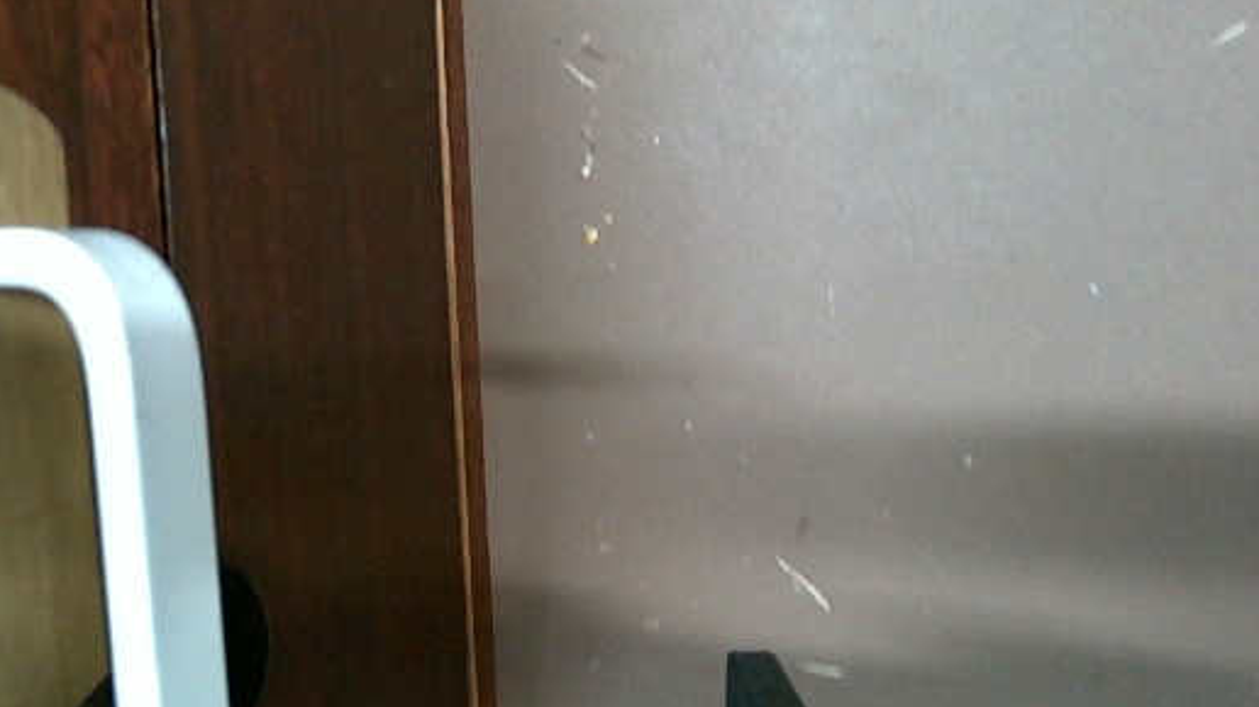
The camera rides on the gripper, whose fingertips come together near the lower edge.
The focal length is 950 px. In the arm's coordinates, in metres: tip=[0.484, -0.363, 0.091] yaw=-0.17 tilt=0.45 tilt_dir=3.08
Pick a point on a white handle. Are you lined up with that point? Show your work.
White handle: at (120, 298)
Spot straight below the gripper: (636, 513)
Gap right in the picture ~ -0.015 m
Gap up in the picture ~ 0.074 m
Picture right, in the arm's axes = (cos(yaw), sin(yaw)) = (cos(-0.17), sin(-0.17)) = (0.986, -0.169)
Picture up, in the arm's axes = (-sin(yaw), cos(yaw)) = (0.169, 0.986)
Move = gap right * picture right + gap up * picture up = -0.015 * (0.986, -0.169) + 0.074 * (0.169, 0.986) = (-0.002, 0.075) m
Target = tip + move = (0.484, -0.363) + (-0.002, 0.075) = (0.482, -0.288) m
Distance to move = sqrt((-0.002)**2 + 0.075**2) = 0.075 m
Lined up (within 0.02 m)? 0.075 >= 0.02, so no
